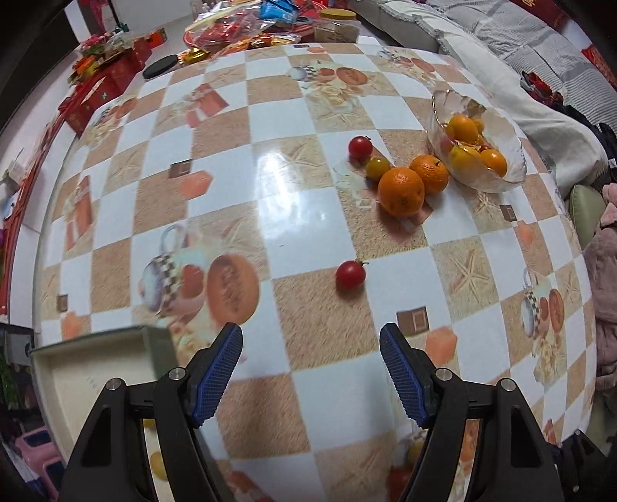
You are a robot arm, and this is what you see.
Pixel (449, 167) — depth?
About 7.2 inches.
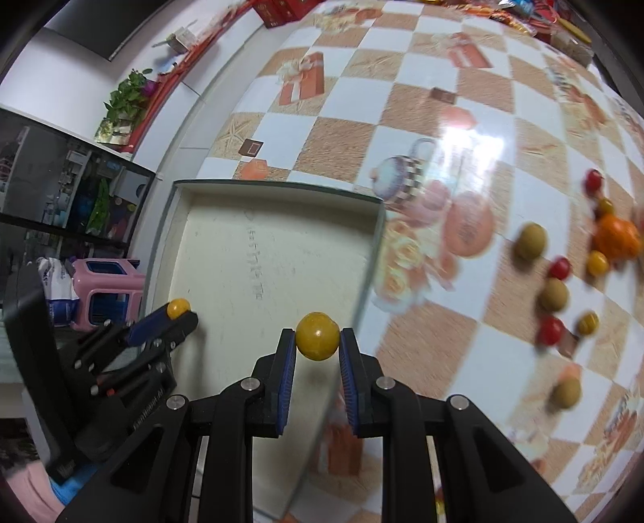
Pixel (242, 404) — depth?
About 2.4 inches.
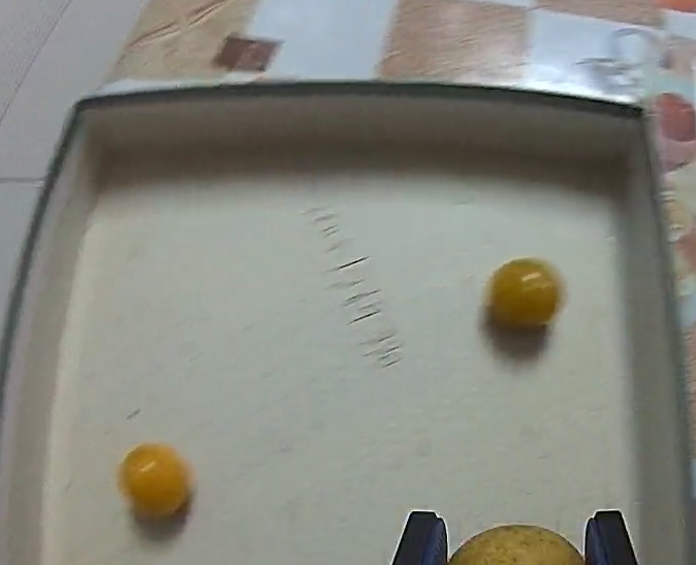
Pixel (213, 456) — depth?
About 7.7 inches.
